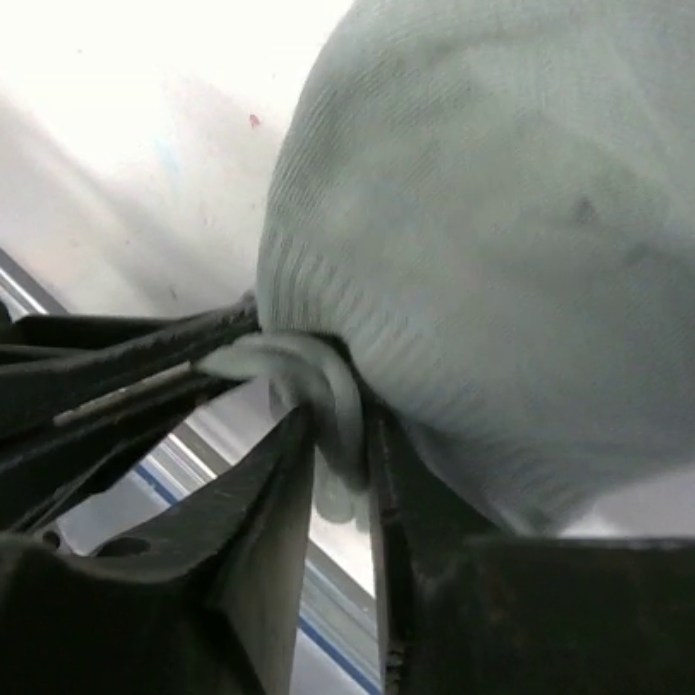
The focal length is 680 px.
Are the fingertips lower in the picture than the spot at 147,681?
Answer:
No.
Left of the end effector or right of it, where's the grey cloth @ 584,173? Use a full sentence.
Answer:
Measured against the claw, the grey cloth @ 584,173 lies right.
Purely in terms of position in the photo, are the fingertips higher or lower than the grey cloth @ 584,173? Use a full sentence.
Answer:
In the photo, the fingertips appear lower than the grey cloth @ 584,173.
